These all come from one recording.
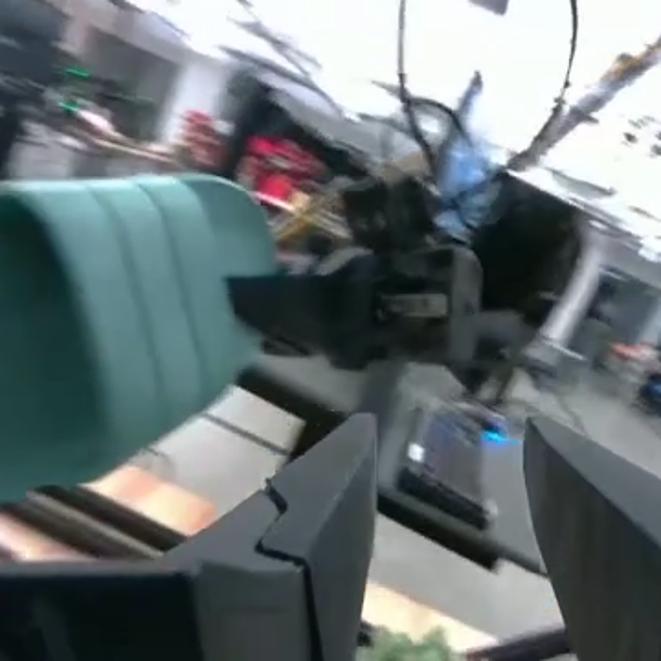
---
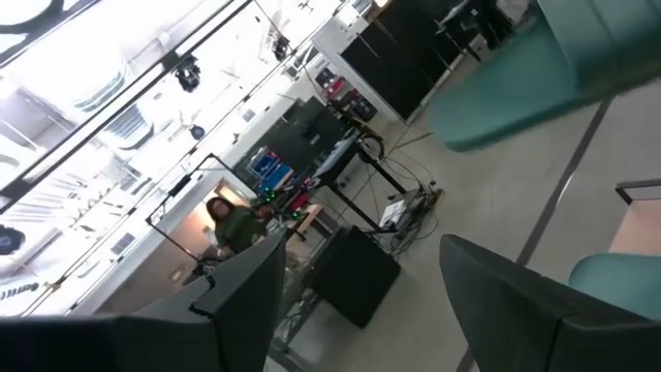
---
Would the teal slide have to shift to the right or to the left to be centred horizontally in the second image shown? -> Left.
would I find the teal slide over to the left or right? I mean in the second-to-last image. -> Left.
